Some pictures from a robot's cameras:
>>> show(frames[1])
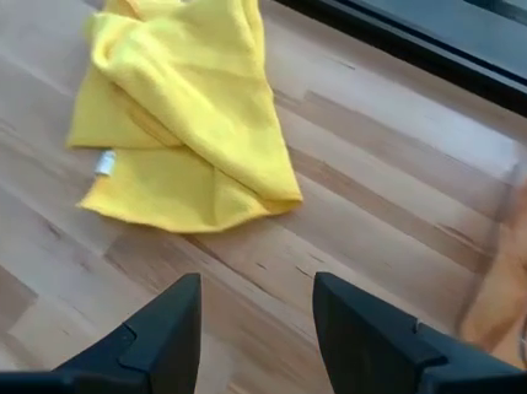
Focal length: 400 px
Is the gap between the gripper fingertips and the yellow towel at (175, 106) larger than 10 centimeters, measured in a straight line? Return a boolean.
true
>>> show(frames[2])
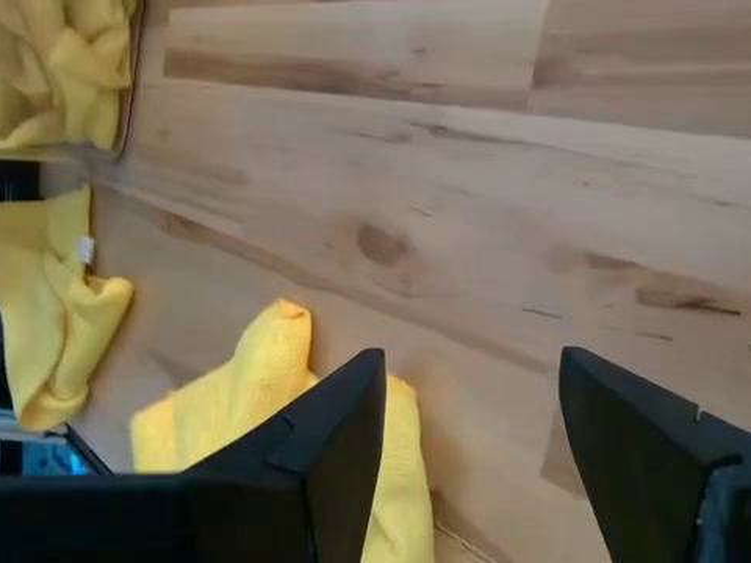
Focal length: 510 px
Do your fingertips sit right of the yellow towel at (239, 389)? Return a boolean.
true
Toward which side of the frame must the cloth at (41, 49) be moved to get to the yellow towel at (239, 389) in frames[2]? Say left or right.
right
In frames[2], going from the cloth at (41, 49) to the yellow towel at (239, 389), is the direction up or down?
down
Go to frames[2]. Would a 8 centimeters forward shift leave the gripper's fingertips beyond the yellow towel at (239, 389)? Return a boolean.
false
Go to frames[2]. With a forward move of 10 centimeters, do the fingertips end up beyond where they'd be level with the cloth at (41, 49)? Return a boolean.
false
